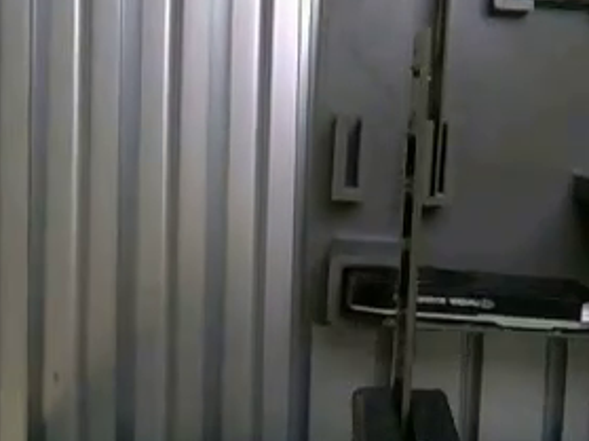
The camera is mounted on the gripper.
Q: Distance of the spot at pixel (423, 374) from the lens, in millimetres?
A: 384
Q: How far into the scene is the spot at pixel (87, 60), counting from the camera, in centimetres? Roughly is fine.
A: 37
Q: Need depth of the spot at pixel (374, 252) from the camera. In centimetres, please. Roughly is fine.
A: 35
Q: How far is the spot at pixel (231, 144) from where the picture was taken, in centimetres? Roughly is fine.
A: 37
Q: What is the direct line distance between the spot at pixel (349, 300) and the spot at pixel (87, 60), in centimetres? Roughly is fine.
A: 16
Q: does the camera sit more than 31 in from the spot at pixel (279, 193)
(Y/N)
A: N.
